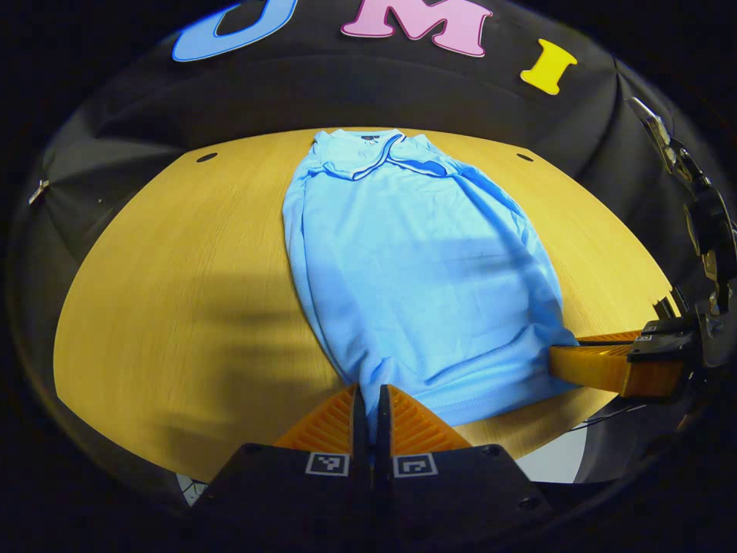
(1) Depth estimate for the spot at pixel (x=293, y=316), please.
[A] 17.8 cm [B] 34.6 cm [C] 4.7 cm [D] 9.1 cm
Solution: [A] 17.8 cm
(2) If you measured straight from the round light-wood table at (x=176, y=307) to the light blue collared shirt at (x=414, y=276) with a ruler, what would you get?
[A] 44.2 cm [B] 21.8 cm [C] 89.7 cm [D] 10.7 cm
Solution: [B] 21.8 cm
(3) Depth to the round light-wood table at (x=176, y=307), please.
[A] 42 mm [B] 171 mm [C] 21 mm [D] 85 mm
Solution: [B] 171 mm
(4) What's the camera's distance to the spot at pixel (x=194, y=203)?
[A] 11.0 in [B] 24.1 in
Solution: [A] 11.0 in
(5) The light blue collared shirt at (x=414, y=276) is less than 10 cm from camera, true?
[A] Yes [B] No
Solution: [B] No
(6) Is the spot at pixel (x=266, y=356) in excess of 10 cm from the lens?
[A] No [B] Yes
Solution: [B] Yes
